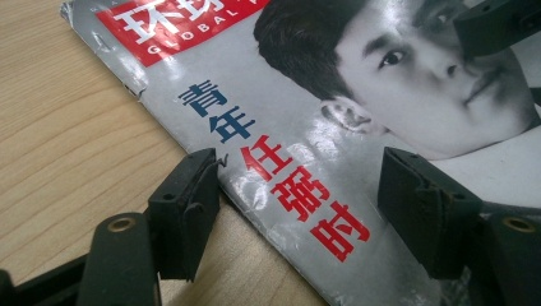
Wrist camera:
* **estimated depth of point (180,23) (mm):** 148
* **foreground pick, point (504,124) vs point (308,214):** point (308,214)
* **point (499,45) depth (from camera) (mm):** 123
* **point (139,68) vs point (442,12) closest:** point (139,68)
